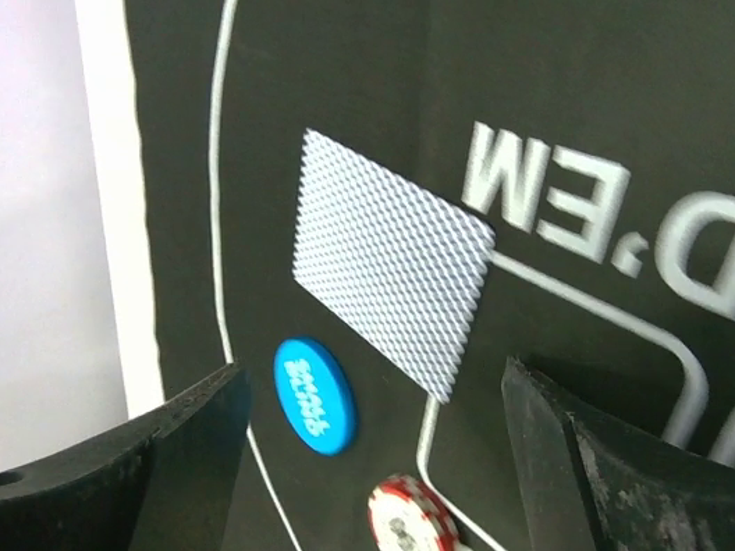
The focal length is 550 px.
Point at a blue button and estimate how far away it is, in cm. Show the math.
Pixel: (313, 397)
Edges: (289, 340), (340, 451)
Size in the image = √((340 - 289)² + (451 - 340)²) = 122 px
True size ≈ 5.0 cm
Distance = focal length · true size / size in the image = 550 · 5.0 / 122 = 22.5 cm
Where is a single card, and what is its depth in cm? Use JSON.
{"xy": [389, 280], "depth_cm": 18.0}
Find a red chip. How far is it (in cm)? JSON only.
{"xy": [412, 528], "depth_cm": 18.8}
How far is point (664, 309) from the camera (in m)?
0.12
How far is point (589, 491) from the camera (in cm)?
8.6
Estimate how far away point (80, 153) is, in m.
0.42
